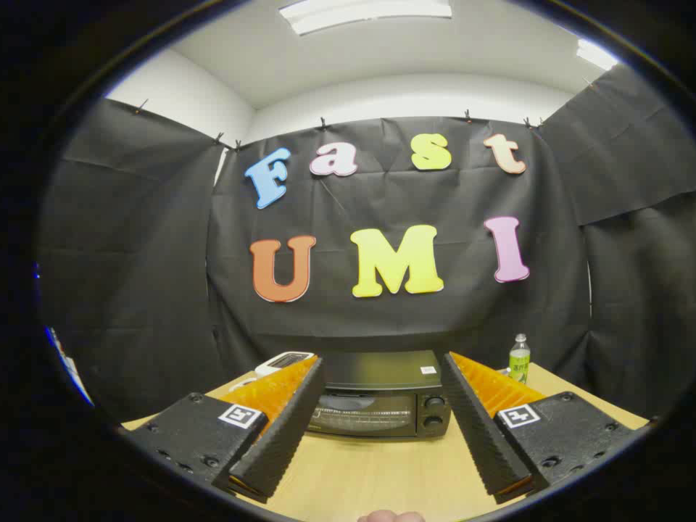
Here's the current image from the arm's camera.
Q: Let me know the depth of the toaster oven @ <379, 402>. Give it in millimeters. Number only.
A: 348
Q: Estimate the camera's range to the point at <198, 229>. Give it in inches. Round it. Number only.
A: 40
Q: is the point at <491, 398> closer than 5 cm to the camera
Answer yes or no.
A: No
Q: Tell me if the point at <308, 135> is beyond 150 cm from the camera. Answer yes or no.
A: No
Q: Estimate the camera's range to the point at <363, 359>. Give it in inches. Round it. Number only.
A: 21
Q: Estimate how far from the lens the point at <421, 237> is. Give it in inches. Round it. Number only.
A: 35
